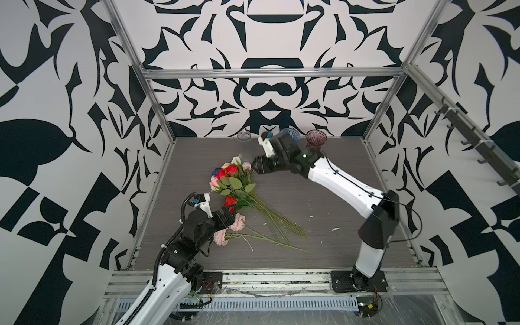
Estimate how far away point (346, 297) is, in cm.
72.8
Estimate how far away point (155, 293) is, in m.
0.498
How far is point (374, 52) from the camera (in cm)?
91.1
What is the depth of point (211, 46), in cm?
87.8
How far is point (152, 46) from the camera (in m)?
0.884
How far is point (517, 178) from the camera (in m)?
0.515
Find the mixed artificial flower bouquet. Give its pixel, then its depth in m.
(253, 217), 0.918 m
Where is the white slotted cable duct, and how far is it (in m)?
(335, 302), 0.718 m
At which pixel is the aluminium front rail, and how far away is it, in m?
(119, 284), 0.770 m
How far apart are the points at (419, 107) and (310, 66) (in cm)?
50.0
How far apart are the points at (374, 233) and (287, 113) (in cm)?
82.0
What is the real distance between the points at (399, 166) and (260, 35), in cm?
88.7
